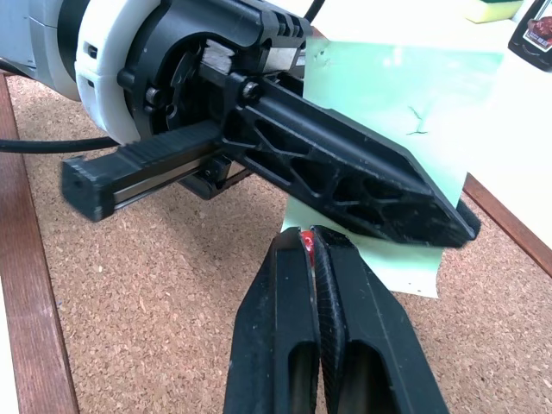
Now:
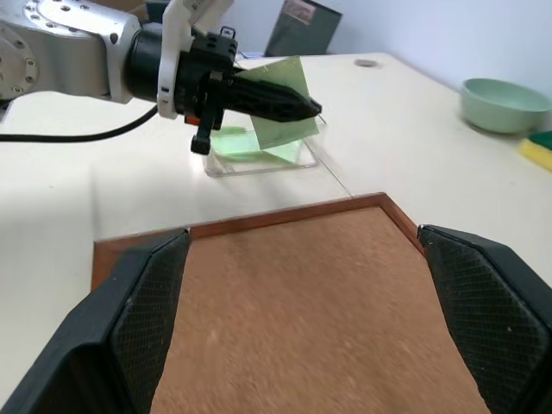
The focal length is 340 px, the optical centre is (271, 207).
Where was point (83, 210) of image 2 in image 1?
out of view
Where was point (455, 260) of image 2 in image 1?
on the gripper
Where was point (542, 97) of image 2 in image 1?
out of view
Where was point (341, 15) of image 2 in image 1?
out of view
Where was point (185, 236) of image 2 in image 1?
on the gripper
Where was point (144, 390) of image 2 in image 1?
on the gripper
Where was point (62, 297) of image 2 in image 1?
out of view
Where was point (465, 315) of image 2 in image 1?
on the gripper
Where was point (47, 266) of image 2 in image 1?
out of view
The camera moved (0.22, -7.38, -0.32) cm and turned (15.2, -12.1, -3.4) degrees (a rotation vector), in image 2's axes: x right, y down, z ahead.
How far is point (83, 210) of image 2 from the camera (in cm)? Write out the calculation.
Match in image 1: out of view, so can't triangulate
Depth ≈ 34.5 cm
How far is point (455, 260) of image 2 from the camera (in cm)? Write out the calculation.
Match in image 1: it moves with the camera, so can't triangulate
Depth ≈ 8.3 cm
